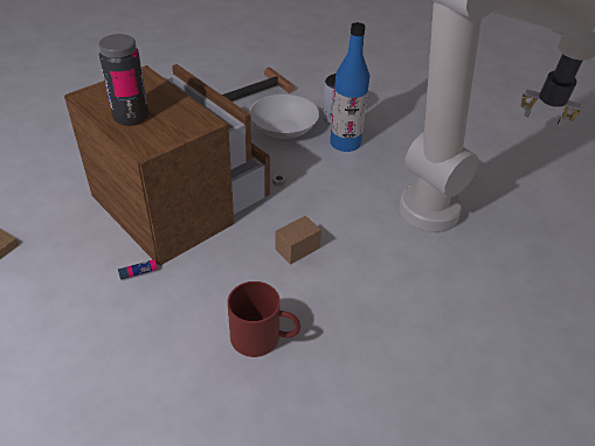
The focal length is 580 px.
Prompt: Compared with the battery at x=137, y=269, is the hammer at x=262, y=85 farther from the camera? (yes/no)
Response: yes

Prompt: Compared with pixel x=295, y=185, is the mug at x=256, y=308 farther from the camera? (yes/no)
Response: no

Prompt: Compared with the bowl at x=284, y=116, is pixel x=248, y=215 farther from the camera? (yes/no)
Response: no

Prompt: Compared with pixel x=282, y=120, is pixel x=243, y=166 farther from the camera? (yes/no)
Response: no

